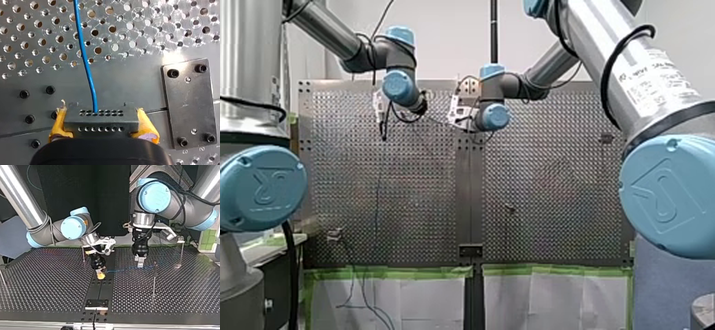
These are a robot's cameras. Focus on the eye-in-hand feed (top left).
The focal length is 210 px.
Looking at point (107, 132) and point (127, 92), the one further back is point (127, 92).
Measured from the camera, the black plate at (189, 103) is 23.9 centimeters away.
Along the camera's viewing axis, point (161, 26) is 23.3 centimeters out.
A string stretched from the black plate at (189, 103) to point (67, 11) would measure 17.1 centimeters.
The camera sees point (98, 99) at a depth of 24.0 centimeters.
